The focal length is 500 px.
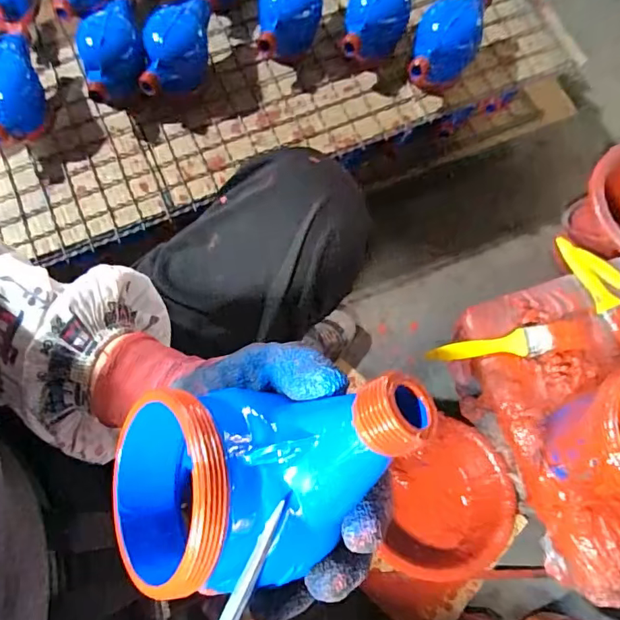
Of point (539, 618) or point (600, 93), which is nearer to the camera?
point (539, 618)

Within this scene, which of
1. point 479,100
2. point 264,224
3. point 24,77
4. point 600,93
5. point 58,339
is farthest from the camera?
point 600,93

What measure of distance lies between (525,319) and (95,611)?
603 millimetres

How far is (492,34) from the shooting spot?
85.3 cm

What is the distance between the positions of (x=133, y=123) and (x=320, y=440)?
67.0 cm

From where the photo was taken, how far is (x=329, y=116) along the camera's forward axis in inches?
30.03

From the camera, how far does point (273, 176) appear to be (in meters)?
0.38

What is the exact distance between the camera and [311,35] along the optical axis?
77.8cm

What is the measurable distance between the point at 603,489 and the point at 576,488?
7.6cm

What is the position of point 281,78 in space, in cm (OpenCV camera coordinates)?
(-5.1, -31.1, 77.3)

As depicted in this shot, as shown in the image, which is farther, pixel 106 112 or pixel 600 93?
pixel 600 93

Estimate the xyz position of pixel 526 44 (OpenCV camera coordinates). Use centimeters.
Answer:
(29.9, -36.4, 85.9)

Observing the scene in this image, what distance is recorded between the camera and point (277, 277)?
0.37 metres

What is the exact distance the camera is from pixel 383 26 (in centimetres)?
75.2

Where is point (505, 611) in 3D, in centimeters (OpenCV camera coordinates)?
(28.2, 44.6, 70.4)

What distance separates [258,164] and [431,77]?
1.554 feet

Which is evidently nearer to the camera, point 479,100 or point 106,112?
point 106,112

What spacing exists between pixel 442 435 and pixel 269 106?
0.52 meters

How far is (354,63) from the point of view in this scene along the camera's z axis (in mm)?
795

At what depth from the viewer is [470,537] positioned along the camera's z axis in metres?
0.69

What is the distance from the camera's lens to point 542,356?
2.159 feet

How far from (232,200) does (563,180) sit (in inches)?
33.89

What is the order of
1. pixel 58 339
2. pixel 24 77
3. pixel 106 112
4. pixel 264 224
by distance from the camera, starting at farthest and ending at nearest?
pixel 106 112, pixel 24 77, pixel 264 224, pixel 58 339
